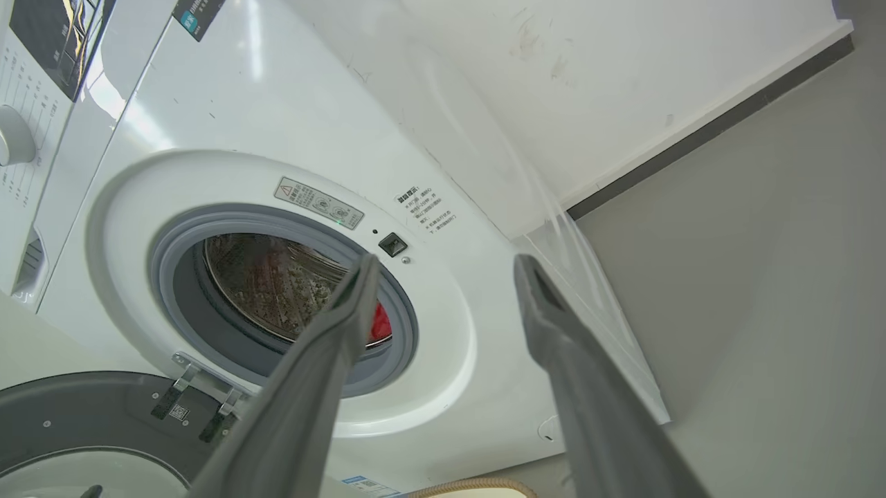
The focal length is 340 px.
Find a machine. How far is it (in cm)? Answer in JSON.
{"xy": [266, 158], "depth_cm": 28.8}
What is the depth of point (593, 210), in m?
0.940
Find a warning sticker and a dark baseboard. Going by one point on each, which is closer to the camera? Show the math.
Warning sticker: pixel (300, 194), depth ≈ 32.6 cm
Dark baseboard: pixel (736, 115), depth ≈ 75.2 cm
Comparison: 32.6 < 75.2
Closer: warning sticker
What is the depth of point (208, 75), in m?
0.250
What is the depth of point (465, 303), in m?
0.362
